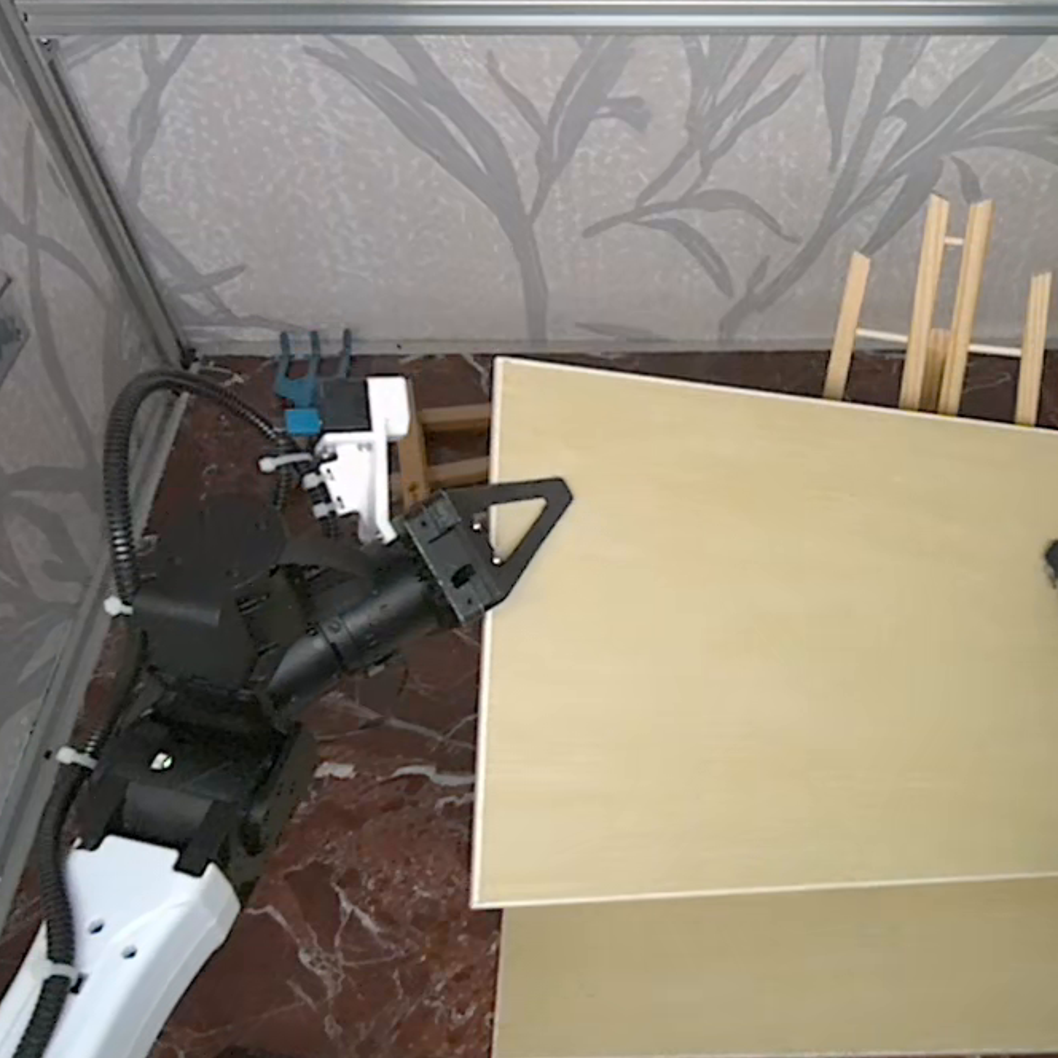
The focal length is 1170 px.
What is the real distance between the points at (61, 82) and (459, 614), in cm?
71.2
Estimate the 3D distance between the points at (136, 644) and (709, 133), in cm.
72.6
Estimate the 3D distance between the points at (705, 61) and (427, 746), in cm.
62.8
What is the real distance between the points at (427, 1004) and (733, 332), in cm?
72.8
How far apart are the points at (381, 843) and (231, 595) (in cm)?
46.3
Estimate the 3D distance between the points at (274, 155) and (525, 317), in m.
0.297
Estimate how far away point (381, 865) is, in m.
0.889
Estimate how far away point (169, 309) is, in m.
1.211
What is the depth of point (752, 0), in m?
0.973
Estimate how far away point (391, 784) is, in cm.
93.0
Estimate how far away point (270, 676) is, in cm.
53.6
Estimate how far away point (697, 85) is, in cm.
104.0
